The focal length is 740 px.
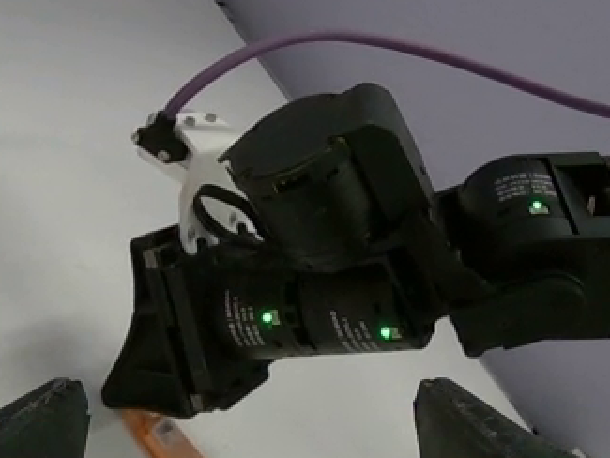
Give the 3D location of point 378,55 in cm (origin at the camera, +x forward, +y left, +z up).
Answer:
(89.6, -8.5, 20.2)

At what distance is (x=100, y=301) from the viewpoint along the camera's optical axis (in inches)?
18.83

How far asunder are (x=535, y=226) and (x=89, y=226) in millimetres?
328

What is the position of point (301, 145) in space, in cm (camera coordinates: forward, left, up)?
(28.5, 0.2, 3.1)

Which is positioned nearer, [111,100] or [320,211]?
[320,211]

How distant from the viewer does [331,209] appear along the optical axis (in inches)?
11.22

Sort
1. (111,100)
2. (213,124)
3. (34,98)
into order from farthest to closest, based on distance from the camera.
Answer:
1. (111,100)
2. (34,98)
3. (213,124)

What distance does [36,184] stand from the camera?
507 millimetres

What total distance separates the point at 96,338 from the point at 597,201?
30.1cm

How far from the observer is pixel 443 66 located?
0.856 metres

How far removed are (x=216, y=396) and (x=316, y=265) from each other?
0.106 metres

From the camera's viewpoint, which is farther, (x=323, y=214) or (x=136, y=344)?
(x=136, y=344)

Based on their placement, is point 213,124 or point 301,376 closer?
point 213,124

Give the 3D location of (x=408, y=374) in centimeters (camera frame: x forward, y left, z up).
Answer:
(68.0, -9.6, -13.6)

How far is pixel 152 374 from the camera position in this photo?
1.287 ft

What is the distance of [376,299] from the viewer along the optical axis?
0.309 metres

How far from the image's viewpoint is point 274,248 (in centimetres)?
32.7

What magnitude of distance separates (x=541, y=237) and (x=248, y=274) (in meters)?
0.131

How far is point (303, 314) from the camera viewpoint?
1.087 ft

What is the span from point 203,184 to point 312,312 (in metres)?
0.079

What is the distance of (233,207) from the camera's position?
0.336 metres

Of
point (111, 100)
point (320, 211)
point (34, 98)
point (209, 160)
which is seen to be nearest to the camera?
point (320, 211)

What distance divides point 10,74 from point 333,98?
0.361 metres
